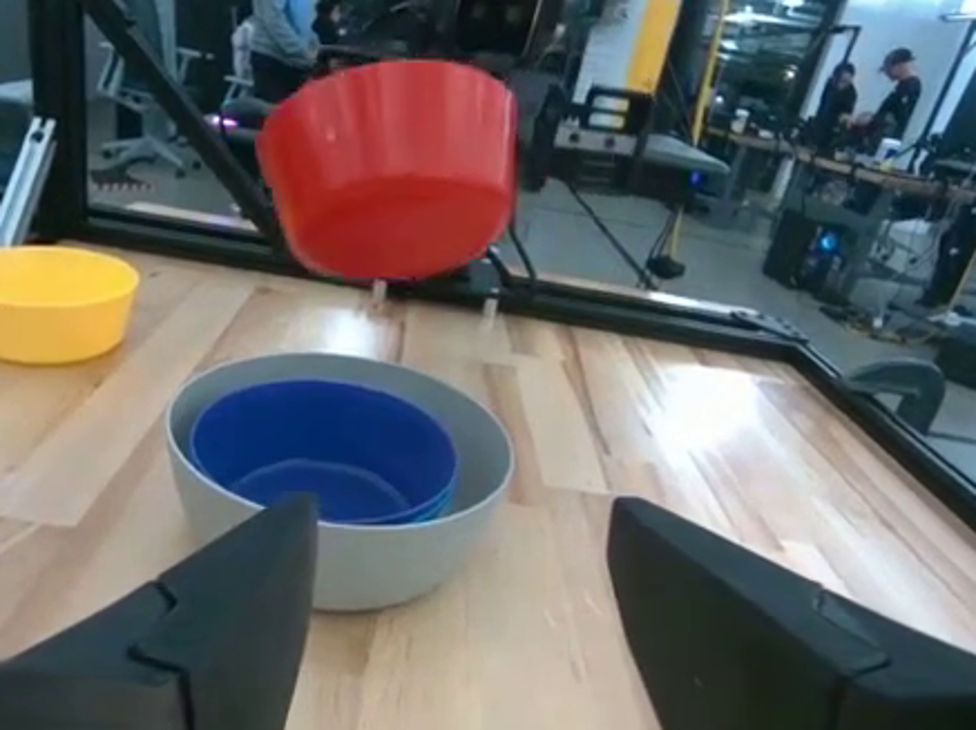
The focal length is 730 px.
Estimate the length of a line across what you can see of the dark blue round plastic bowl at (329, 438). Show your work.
Physical size ≈ 12.2 cm
Edges: (197, 418), (453, 480)
Apparent size = √((453 - 197)² + (480 - 418)²) = 263 px
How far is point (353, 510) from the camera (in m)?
0.359
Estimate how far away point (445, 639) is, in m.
0.308
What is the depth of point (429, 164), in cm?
26.3
